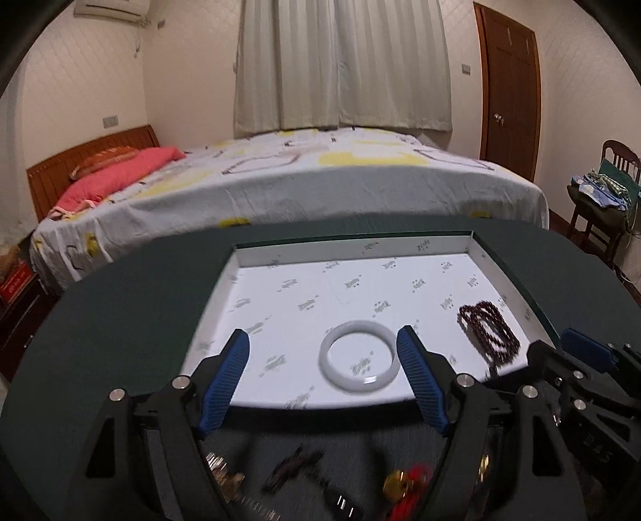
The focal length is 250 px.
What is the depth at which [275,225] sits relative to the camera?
472mm

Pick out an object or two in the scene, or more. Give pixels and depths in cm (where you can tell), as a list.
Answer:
- dark red bead bracelet (487, 333)
- white bangle (359, 361)
- shallow white box (441, 244): 30.2 cm
- wooden chair (604, 217)
- door (511, 87)
- bed (321, 180): 47.7 cm

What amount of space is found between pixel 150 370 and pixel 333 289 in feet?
0.716

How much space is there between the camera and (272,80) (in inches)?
53.62

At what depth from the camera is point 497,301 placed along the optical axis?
22.7 centimetres

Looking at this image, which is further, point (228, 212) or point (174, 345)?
point (228, 212)

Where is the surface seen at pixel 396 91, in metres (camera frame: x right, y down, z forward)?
(0.531, -1.280, 1.371)

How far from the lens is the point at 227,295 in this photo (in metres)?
0.268

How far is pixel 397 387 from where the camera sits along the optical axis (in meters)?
0.168

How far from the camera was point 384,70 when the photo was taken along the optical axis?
127.8cm

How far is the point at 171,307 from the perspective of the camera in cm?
26.5

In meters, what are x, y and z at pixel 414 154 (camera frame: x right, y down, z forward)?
(0.258, -0.325, 0.606)

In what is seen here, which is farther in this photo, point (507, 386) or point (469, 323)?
point (469, 323)

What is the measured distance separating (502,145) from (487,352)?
7.574ft

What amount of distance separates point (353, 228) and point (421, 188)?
0.602 ft

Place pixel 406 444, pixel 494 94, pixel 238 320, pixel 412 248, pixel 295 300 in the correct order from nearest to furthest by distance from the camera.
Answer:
pixel 406 444
pixel 238 320
pixel 295 300
pixel 412 248
pixel 494 94

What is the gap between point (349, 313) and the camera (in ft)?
0.784

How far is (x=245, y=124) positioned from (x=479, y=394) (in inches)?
77.35
